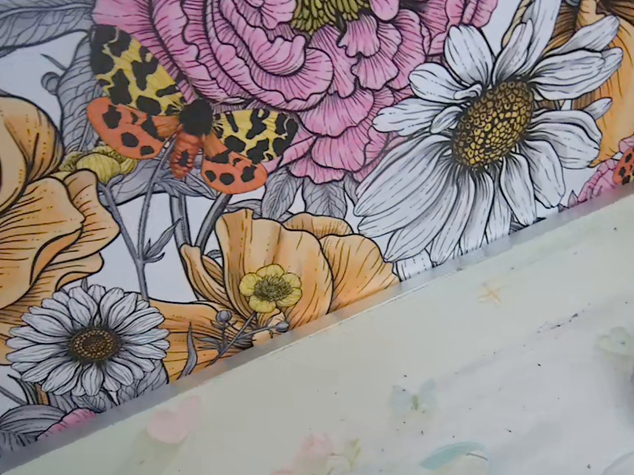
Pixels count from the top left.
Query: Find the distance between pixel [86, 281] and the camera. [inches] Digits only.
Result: 19.5
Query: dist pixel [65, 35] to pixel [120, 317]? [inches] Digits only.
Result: 9.1
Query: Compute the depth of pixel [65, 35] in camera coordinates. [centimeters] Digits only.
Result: 40.8
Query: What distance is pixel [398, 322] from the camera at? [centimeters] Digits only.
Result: 50.2
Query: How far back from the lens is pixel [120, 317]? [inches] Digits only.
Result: 20.4
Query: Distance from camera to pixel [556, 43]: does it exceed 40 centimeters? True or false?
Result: true
